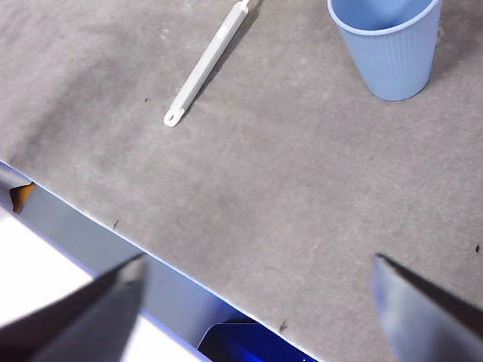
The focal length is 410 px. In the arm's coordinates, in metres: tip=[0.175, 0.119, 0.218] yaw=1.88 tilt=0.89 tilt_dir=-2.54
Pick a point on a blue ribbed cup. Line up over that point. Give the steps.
Blue ribbed cup: pixel (385, 10)
Spot straight below the gripper: (351, 338)
Gap right in the picture ~ 0.060 m
Gap up in the picture ~ 0.248 m
Picture right, in the arm's axes = (cos(yaw), sin(yaw)) = (cos(1.88), sin(1.88)) = (-0.304, 0.953)
Picture up, in the arm's axes = (-sin(yaw), cos(yaw)) = (-0.953, -0.304)
Move = gap right * picture right + gap up * picture up = 0.060 * (-0.304, 0.953) + 0.248 * (-0.953, -0.304) = (-0.255, -0.018) m
New position = tip + move = (0.175, 0.119) + (-0.255, -0.018) = (-0.080, 0.101) m
Length of the move = sqrt((-0.255)**2 + (-0.018)**2) = 0.256 m
Lined up before moving (within 0.02 m)? 0.256 >= 0.02, so no
